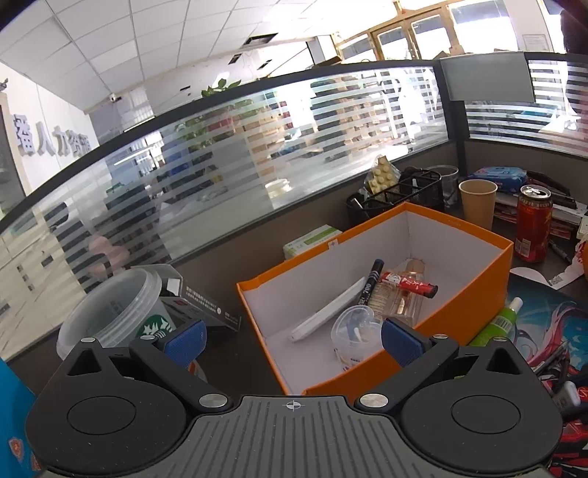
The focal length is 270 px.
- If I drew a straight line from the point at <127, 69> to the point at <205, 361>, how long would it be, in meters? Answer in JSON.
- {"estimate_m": 4.067}
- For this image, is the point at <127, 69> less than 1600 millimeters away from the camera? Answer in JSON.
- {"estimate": false}
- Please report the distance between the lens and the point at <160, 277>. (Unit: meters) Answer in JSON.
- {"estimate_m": 0.305}
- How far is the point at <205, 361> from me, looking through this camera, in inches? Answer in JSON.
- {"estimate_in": 14.9}
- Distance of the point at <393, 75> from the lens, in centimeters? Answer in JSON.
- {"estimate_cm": 46.2}
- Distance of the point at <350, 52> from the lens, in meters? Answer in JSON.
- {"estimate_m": 3.940}
